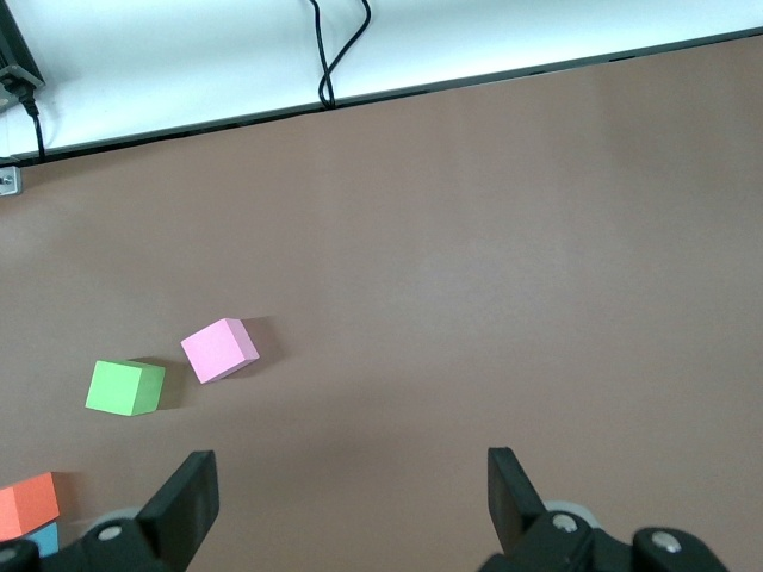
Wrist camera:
what is distance of the lilac-pink block at 218,350 to the camera
Answer in a sentence. Answer: Its depth is about 56.5 centimetres.
Would the lilac-pink block at 218,350 go between two walls 20 centimetres apart? Return a boolean. Answer: True
Estimate the camera's range to the green block at 125,387. Tell me briefly. Answer: Maybe 56.5 centimetres.
